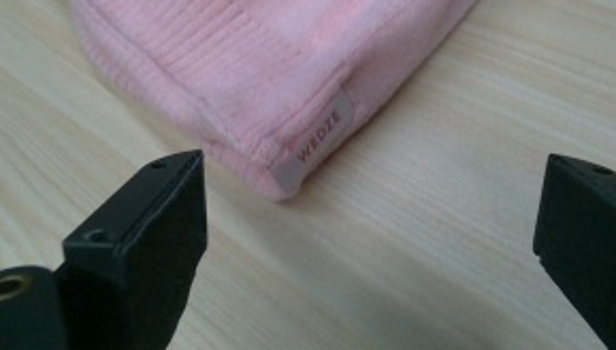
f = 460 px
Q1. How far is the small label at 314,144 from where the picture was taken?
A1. 15.1 cm

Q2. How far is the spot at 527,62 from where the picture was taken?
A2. 16.3 cm

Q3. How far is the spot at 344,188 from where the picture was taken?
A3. 15.6 cm

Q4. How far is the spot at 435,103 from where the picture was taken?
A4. 16.3 cm

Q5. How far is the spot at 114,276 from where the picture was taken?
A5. 6.6 cm

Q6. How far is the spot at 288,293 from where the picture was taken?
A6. 14.5 cm

